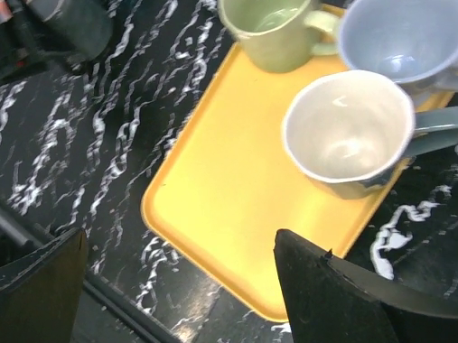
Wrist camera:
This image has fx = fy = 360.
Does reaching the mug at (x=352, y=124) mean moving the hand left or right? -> right
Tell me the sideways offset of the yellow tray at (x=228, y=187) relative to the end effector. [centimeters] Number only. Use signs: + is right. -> 5.1
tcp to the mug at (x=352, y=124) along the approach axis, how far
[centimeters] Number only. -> 15.0
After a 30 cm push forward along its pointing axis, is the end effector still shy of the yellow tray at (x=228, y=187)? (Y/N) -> N
